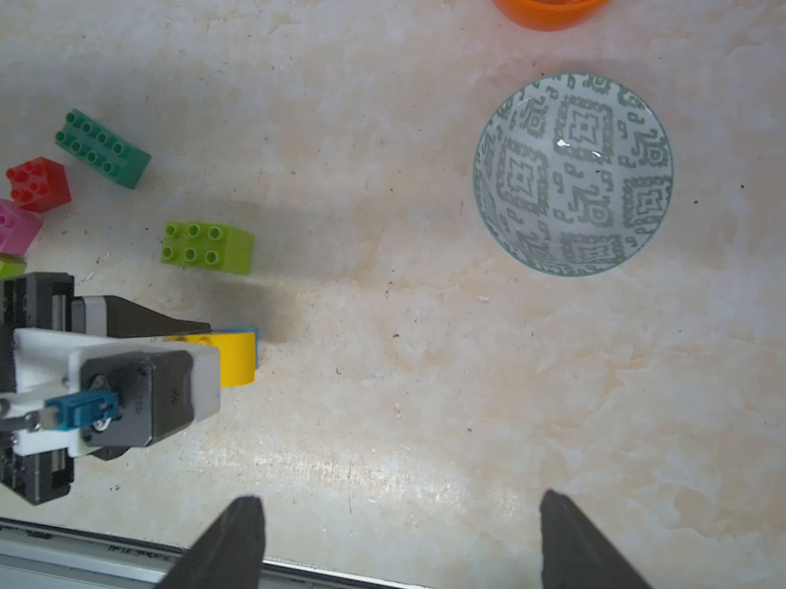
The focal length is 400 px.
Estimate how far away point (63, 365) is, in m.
0.170
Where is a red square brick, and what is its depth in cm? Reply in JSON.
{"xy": [39, 184], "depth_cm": 31.7}
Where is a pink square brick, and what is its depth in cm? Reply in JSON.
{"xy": [5, 225], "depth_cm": 31.9}
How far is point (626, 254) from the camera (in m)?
0.234
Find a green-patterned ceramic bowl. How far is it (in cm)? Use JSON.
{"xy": [571, 172], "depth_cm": 27.7}
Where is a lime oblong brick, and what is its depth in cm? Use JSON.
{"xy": [207, 247], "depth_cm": 29.1}
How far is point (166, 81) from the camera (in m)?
0.331
